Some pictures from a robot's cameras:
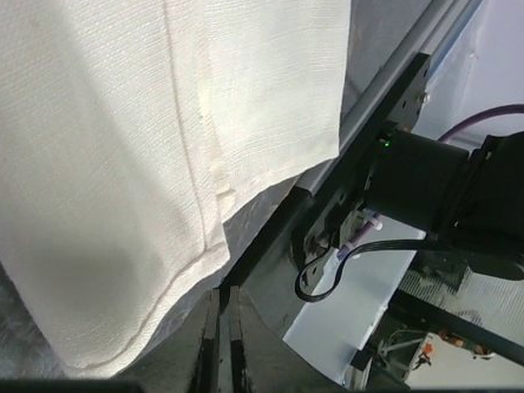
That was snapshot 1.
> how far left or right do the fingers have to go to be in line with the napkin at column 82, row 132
3.4 centimeters to the left
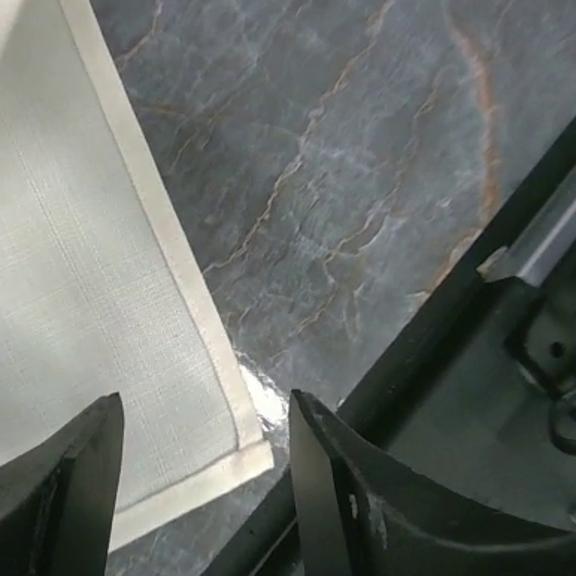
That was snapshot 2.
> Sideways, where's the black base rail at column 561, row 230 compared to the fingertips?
14.2 centimeters to the right
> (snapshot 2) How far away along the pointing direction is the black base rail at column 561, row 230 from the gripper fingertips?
9.9 centimeters
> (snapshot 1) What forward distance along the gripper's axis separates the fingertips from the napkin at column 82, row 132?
1.1 centimeters
